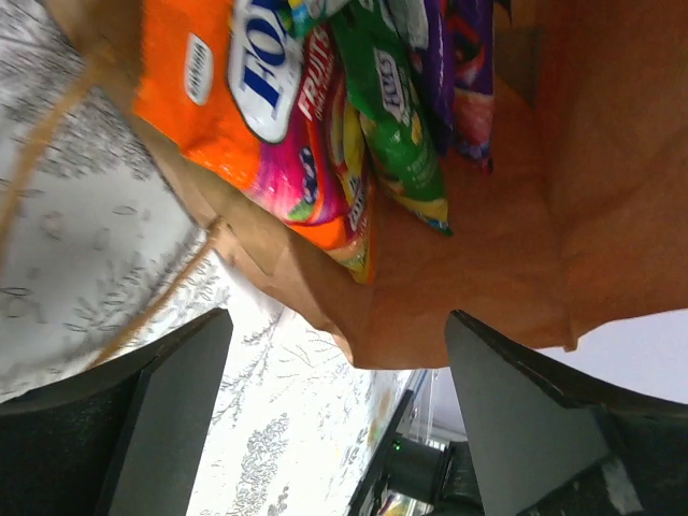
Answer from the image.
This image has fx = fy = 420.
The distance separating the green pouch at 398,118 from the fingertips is 96 millimeters.
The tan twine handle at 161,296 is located 67 millimeters from the end effector's fingertips.
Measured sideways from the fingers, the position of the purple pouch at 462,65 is 70 millimeters right.
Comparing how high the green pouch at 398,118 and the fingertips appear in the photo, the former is higher.
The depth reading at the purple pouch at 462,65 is 236 millimeters.
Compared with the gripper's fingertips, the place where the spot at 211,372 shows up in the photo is lower.
